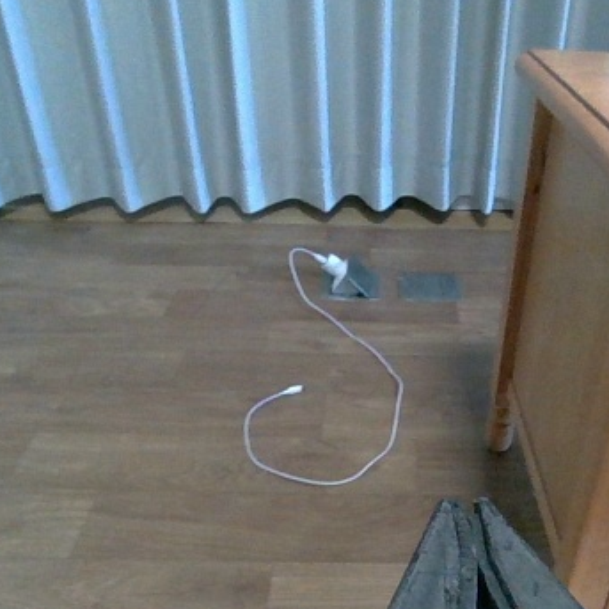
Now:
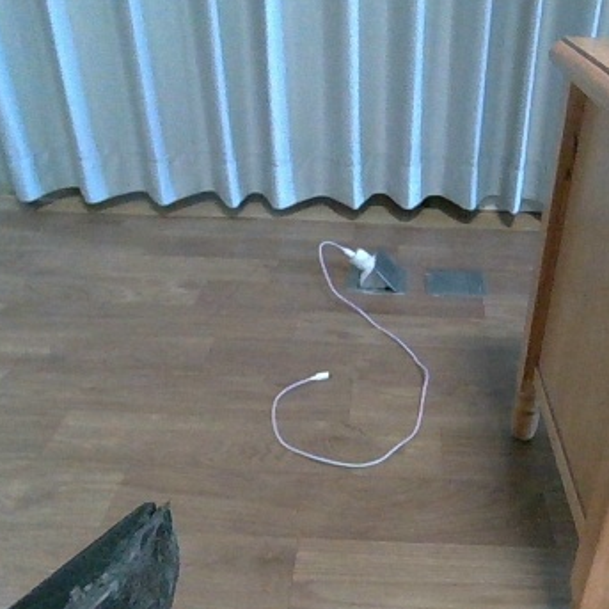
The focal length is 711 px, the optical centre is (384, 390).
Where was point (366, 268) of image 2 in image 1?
[338, 275]
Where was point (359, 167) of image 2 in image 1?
[329, 169]
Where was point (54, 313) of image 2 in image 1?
[19, 329]
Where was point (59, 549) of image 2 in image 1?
[27, 582]
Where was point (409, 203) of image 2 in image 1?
[381, 204]
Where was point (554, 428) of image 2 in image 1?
[529, 446]
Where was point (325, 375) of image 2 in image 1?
[298, 388]
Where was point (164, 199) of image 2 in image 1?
[130, 206]
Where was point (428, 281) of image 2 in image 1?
[401, 286]
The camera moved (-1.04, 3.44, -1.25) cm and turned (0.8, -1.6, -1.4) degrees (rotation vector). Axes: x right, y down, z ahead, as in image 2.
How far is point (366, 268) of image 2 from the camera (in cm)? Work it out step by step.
Same point in image 1: (338, 275)
Lens distortion: small
Without the rotation = (338, 275) rotated by (-0.8, 1.6, 1.4) degrees = (361, 284)
Shift in y = 284 − 268 = 16 px
Pixels from centre = 284 − 390 = -106 px
Depth = (focal length × move down − pixels from centre × move ahead) / shift = (711 × 3.44 − (-106) × (-1.25)) / 16 = (2445.84 − 132.5) / 16 = 2313.34 / 16 = 144.6 cm
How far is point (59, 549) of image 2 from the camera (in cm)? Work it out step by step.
Same point in image 1: (27, 582)
Lens distortion: small
Without the rotation = (27, 582) rotated by (-0.8, 1.6, 1.4) degrees = (46, 582)
Shift in y = 582 − 549 = 33 px
Pixels from centre = 582 − 390 = 192 px
Depth = (focal length × move down − pixels from centre × move ahead) / shift = (711 × 3.44 − 192 × (-1.25)) / 33 = (2445.84 − (-240)) / 33 = 2685.84 / 33 = 81.4 cm
